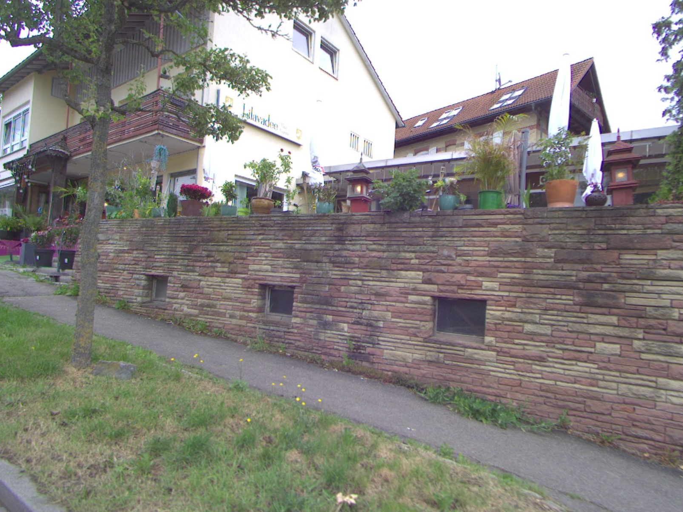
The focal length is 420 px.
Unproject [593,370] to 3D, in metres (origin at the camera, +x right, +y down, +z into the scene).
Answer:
(2.80, 1.23, 4.51)

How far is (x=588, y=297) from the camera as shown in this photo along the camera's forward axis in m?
4.59

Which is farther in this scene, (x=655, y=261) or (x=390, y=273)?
(x=390, y=273)

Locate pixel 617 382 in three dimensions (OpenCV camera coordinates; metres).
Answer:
(2.98, 1.32, 4.37)

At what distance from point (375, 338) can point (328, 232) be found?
1748 mm

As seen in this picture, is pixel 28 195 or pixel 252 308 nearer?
pixel 252 308

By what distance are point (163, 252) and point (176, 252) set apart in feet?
1.33

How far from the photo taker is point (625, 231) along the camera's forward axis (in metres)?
4.55

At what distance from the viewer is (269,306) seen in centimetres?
729

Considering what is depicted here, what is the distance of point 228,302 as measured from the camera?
7436 mm

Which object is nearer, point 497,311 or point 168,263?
point 497,311

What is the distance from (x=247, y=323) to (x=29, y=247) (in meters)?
11.1

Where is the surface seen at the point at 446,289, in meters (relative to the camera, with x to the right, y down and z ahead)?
(1.38, 0.43, 5.47)

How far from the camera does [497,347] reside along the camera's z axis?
16.7 ft

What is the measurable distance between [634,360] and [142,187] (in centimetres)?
913

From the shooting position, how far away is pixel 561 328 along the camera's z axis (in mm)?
4732

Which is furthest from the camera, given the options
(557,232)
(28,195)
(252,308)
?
(28,195)

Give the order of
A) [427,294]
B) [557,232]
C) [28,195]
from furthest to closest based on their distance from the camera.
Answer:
1. [28,195]
2. [427,294]
3. [557,232]

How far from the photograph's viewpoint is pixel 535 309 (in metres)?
4.88

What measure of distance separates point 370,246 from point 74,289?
24.3ft

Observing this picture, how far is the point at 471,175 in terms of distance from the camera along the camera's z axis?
5.62m

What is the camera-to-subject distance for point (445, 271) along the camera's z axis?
5.51m

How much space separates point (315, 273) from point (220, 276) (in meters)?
2.03
